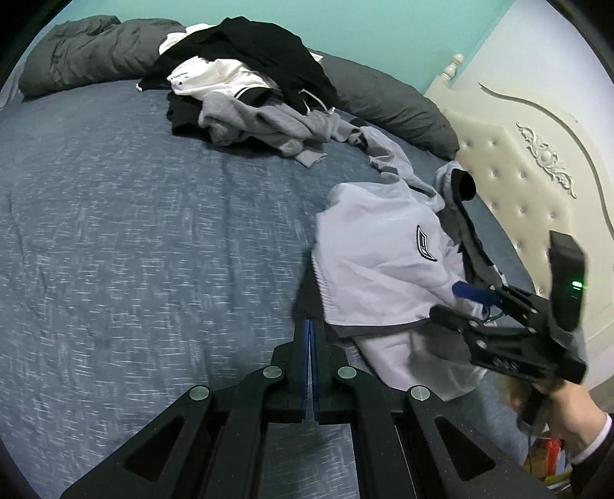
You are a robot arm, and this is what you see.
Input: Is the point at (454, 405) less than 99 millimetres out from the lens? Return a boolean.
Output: false
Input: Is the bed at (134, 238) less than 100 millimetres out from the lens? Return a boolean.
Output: false
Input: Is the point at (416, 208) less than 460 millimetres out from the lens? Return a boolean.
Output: true
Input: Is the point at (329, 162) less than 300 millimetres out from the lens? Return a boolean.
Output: false
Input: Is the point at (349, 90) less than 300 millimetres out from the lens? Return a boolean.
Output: false
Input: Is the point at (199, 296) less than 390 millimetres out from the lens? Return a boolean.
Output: true
